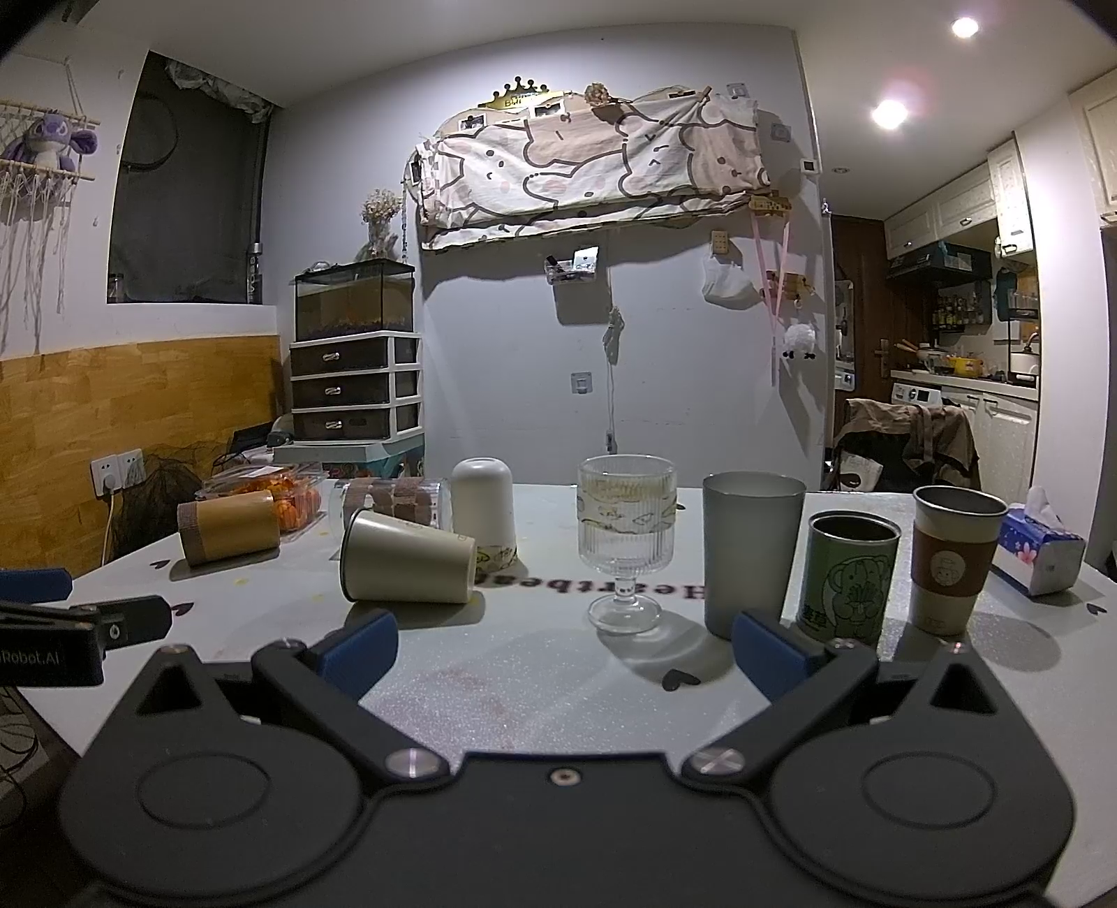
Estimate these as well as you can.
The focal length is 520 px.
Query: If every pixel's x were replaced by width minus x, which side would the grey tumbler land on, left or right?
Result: Left.
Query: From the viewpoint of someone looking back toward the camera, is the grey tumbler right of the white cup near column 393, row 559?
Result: No.
